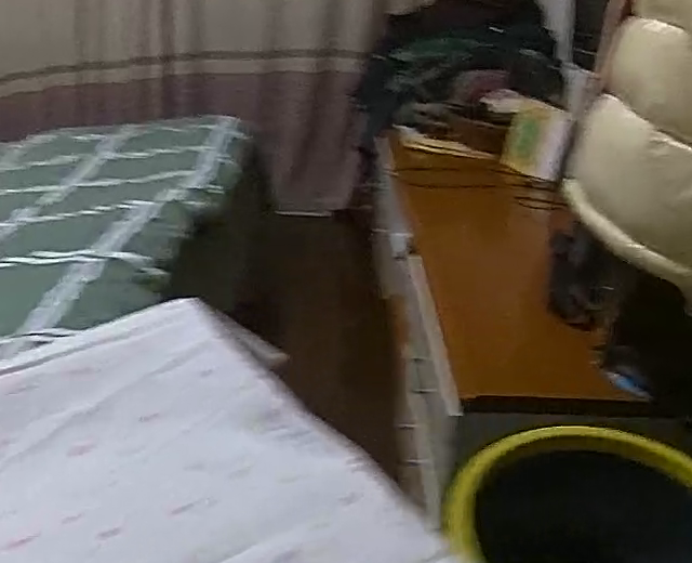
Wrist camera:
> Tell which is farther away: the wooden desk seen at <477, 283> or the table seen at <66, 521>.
The wooden desk
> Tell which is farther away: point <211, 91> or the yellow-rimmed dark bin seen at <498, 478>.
Point <211, 91>
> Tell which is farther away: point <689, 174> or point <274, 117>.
Point <274, 117>
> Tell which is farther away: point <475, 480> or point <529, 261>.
Point <529, 261>
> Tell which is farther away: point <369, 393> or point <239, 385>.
Point <369, 393>
